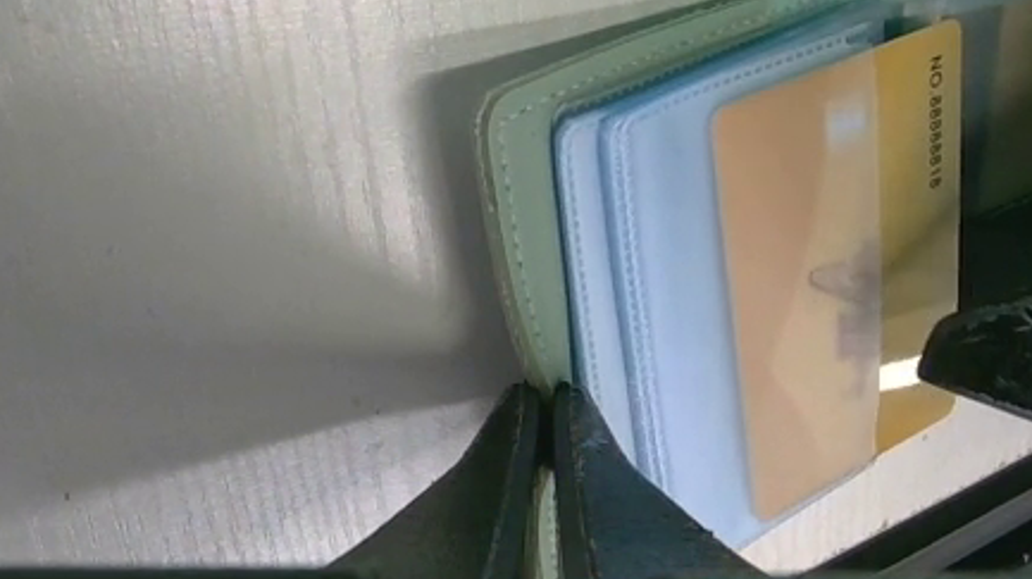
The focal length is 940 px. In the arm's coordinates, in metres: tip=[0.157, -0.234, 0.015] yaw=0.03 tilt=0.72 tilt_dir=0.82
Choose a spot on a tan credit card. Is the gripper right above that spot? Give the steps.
Tan credit card: pixel (840, 160)
Spot straight below the gripper: (495, 383)
Error right in the picture ≈ 0.058 m
Error up in the picture ≈ 0.035 m
Picture right, in the arm's axes = (cos(yaw), sin(yaw)) = (cos(0.03), sin(0.03)) = (1.000, 0.030)
Picture up, in the arm's axes = (-sin(yaw), cos(yaw)) = (-0.030, 1.000)
Move = error right × picture right + error up × picture up = 0.058 × (1.000, 0.030) + 0.035 × (-0.030, 1.000) = (0.057, 0.037) m
Goal = tip + move = (0.157, -0.234) + (0.057, 0.037) = (0.214, -0.197) m
Length of the move = √(0.057² + 0.037²) = 0.068 m
Lined up (within 0.02 m)? 0.068 ≥ 0.02, so no
